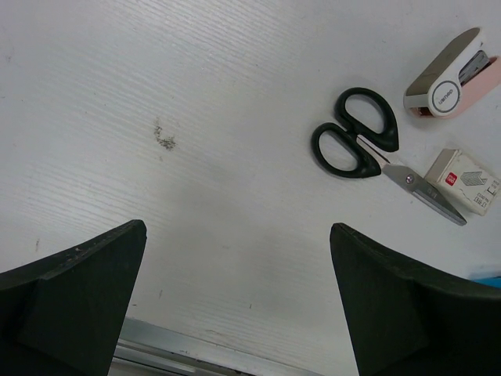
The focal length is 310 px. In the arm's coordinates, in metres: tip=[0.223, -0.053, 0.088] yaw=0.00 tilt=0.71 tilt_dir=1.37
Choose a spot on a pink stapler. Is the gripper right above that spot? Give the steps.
Pink stapler: pixel (454, 74)
Spot straight below the gripper: (222, 195)
Offset right in the image ≈ 0.153 m
Offset up in the image ≈ 0.085 m
Image right, in the arm's axes = (cos(yaw), sin(yaw)) = (cos(0.00), sin(0.00)) = (1.000, 0.000)
Image up, in the arm's axes = (-sin(yaw), cos(yaw)) = (0.000, 1.000)
Move = offset right × image right + offset up × image up = 0.153 × (1.000, 0.000) + 0.085 × (0.000, 1.000) = (0.153, 0.085) m
Goal = tip + move = (0.223, -0.053) + (0.153, 0.085) = (0.376, 0.032) m
Distance to move = √(0.153² + 0.085²) = 0.175 m
Lined up (within 0.02 m)? 0.175 ≥ 0.02, so no
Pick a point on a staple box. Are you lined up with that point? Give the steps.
Staple box: pixel (470, 182)
Spot straight below the gripper: (222, 195)
Offset right in the image ≈ 0.189 m
Offset up in the image ≈ 0.010 m
Image right, in the arm's axes = (cos(yaw), sin(yaw)) = (cos(0.00), sin(0.00)) = (1.000, 0.000)
Image up, in the arm's axes = (-sin(yaw), cos(yaw)) = (0.000, 1.000)
Move = offset right × image right + offset up × image up = 0.189 × (1.000, 0.000) + 0.010 × (0.000, 1.000) = (0.189, 0.010) m
Goal = tip + move = (0.223, -0.053) + (0.189, 0.010) = (0.412, -0.043) m
Distance to move = √(0.189² + 0.010²) = 0.189 m
Lined up (within 0.02 m)? 0.189 ≥ 0.02, so no
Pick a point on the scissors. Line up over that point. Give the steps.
Scissors: pixel (355, 145)
Spot straight below the gripper: (222, 195)
Offset right in the image ≈ 0.097 m
Offset up in the image ≈ 0.037 m
Image right, in the arm's axes = (cos(yaw), sin(yaw)) = (cos(0.00), sin(0.00)) = (1.000, 0.000)
Image up, in the arm's axes = (-sin(yaw), cos(yaw)) = (0.000, 1.000)
Move = offset right × image right + offset up × image up = 0.097 × (1.000, 0.000) + 0.037 × (0.000, 1.000) = (0.097, 0.037) m
Goal = tip + move = (0.223, -0.053) + (0.097, 0.037) = (0.320, -0.016) m
Distance to move = √(0.097² + 0.037²) = 0.104 m
Already lined up (within 0.02 m)? 0.104 ≥ 0.02, so no
